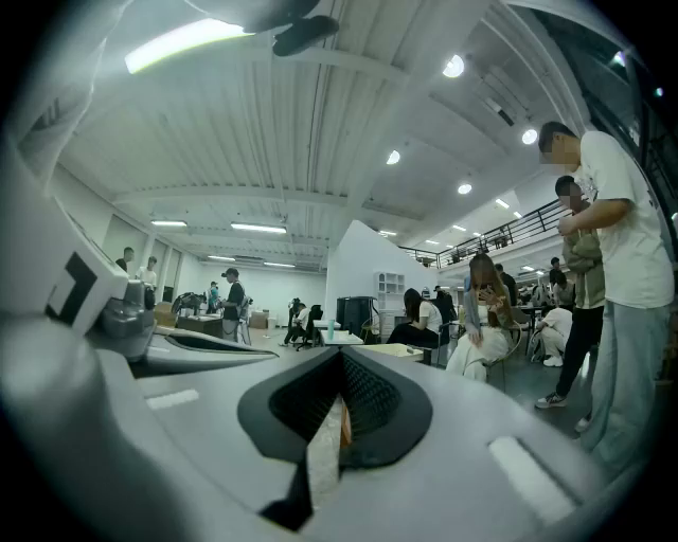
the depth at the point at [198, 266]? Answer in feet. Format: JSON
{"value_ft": 15.6}

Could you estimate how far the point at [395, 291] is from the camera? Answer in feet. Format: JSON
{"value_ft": 15.2}

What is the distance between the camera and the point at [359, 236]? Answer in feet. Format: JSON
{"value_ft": 15.4}

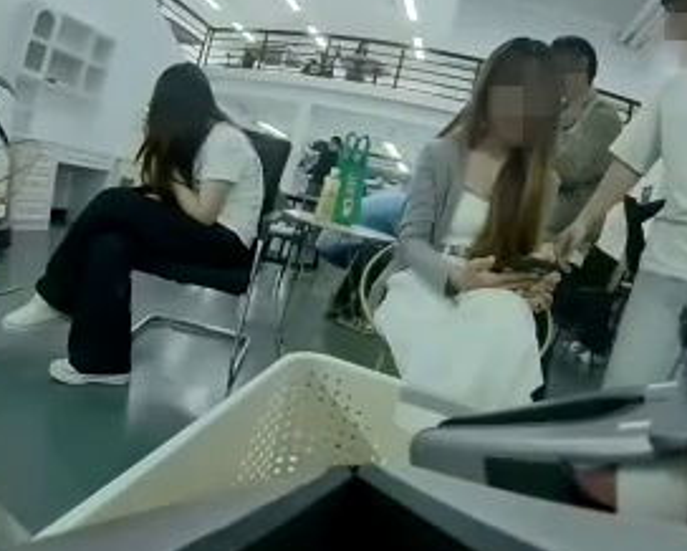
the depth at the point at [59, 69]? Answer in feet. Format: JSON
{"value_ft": 8.5}

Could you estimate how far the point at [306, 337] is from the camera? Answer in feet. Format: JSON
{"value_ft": 6.7}

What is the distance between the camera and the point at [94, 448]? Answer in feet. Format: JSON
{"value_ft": 2.7}

